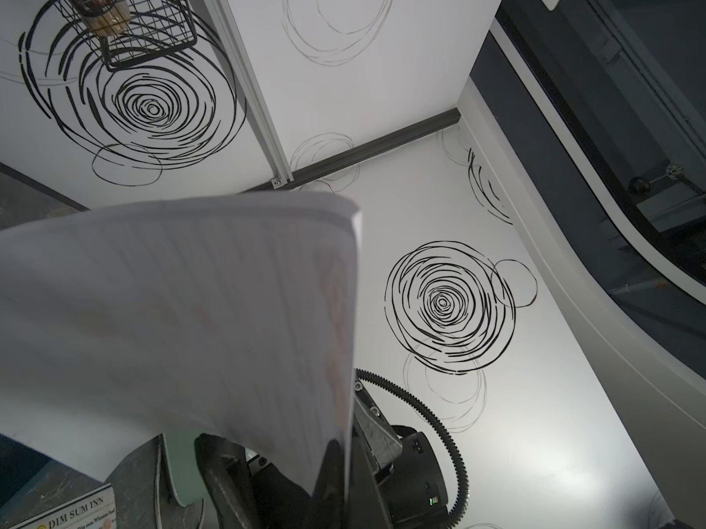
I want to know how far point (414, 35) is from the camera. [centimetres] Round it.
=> 60
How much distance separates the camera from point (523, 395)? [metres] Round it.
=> 0.71
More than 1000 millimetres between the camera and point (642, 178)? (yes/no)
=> yes
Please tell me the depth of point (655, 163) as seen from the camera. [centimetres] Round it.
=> 198
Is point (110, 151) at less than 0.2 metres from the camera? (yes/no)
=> no
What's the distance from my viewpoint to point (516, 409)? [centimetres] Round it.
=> 70
